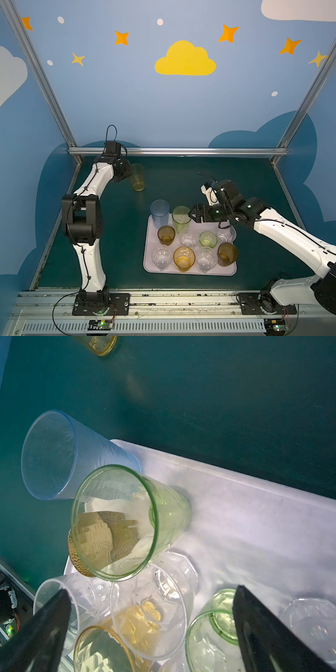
[INFO] d(the lilac tray at x=269, y=524, the point at x=208, y=356): 23 cm.
[INFO] camera-to-lilac tray at x=269, y=524 distance: 23 cm.
[INFO] the point at x=3, y=523 to the point at x=49, y=532 dist: 17 cm.
[INFO] nearer of the point at x=309, y=611 and the point at x=49, y=532: The point at x=309, y=611.
[INFO] more distant: the point at x=139, y=366 or the point at x=23, y=392: The point at x=23, y=392.
[INFO] the point at x=208, y=356 camera distance: 26 cm.
